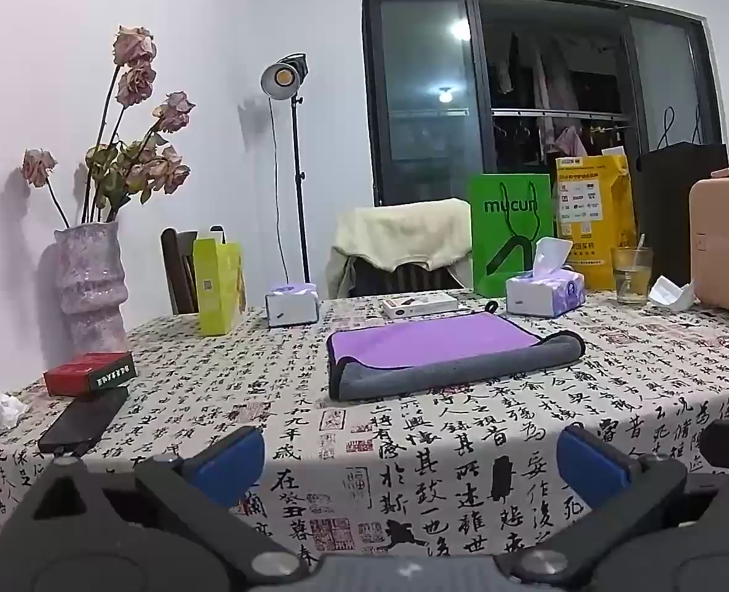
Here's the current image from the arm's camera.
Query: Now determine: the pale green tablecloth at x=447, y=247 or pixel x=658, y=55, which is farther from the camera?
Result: I can't find the pale green tablecloth in this picture.
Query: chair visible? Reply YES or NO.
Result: YES
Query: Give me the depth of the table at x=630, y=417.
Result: 0.34 m
